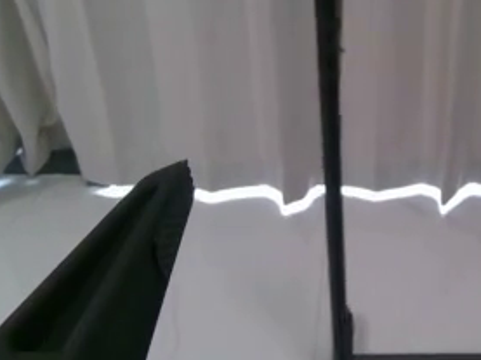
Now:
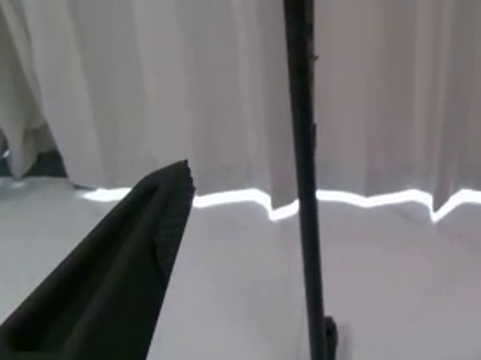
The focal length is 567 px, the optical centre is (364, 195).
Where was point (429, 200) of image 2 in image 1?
[438, 194]
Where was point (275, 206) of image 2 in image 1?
[286, 201]
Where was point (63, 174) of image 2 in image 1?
[76, 171]
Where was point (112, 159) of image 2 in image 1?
[125, 155]
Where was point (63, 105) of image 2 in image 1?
[77, 103]
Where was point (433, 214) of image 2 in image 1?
[441, 207]
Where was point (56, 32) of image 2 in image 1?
[71, 31]
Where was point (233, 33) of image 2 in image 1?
[245, 31]
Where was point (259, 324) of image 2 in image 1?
[276, 314]
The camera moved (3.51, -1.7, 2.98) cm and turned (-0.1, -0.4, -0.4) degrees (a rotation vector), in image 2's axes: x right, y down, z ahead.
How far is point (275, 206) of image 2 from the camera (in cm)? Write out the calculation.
In image 1: (286, 201)
Lens distortion: small
Without the rotation = (286, 201) rotated by (0.1, 0.4, 0.4) degrees = (290, 199)
Disparity in x = 290 − 275 = 15 px
Pixels from centre = 290 − 364 = -74 px
Depth = (focal length × move right − pixels from centre × move ahead) / disparity = (567 × 3.51 − (-74) × 2.98) / 15 = (1990.17 − (-220.52)) / 15 = 2210.69 / 15 = 147.4 cm
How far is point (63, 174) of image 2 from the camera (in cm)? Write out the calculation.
In image 1: (76, 171)
Lens distortion: small
Without the rotation = (76, 171) rotated by (0.1, 0.4, 0.4) degrees = (81, 168)
Disparity in x = 81 − 63 = 18 px
Pixels from centre = 81 − 364 = -283 px
Depth = (focal length × move right − pixels from centre × move ahead) / disparity = (567 × 3.51 − (-283) × 2.98) / 18 = (1990.17 − (-843.34)) / 18 = 2833.51 / 18 = 157.4 cm
